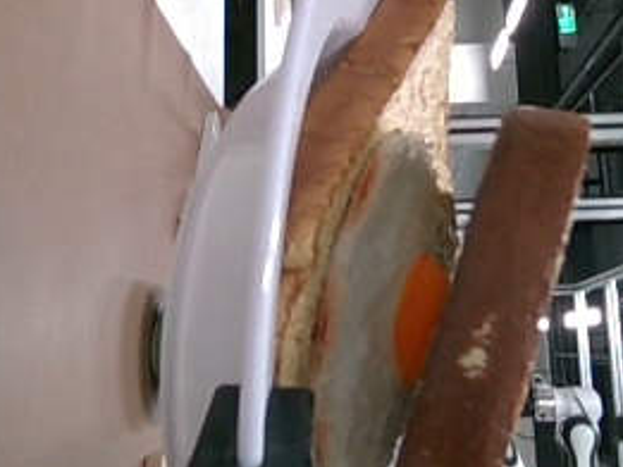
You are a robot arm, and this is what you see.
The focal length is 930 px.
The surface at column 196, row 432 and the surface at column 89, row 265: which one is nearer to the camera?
The surface at column 196, row 432 is closest.
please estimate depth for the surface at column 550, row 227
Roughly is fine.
Roughly 18 centimetres.
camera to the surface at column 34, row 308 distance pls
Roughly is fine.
Approximately 59 centimetres.
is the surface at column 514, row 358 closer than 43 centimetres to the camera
yep
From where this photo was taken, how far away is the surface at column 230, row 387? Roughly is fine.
Its depth is about 16 centimetres.
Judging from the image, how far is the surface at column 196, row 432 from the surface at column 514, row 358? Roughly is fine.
Around 6 centimetres.
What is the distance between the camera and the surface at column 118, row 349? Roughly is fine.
Depth: 79 centimetres.
